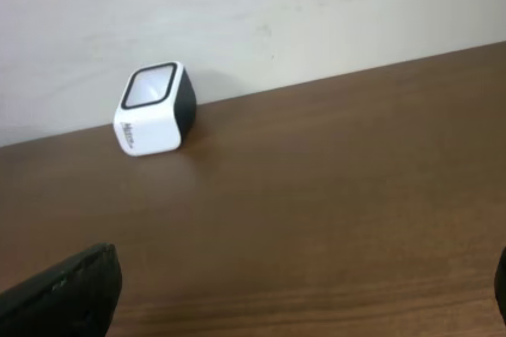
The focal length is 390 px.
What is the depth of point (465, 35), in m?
0.589
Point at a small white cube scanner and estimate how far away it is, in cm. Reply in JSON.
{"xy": [154, 117], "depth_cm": 51.1}
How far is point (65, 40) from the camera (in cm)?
60.3
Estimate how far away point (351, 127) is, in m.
0.475
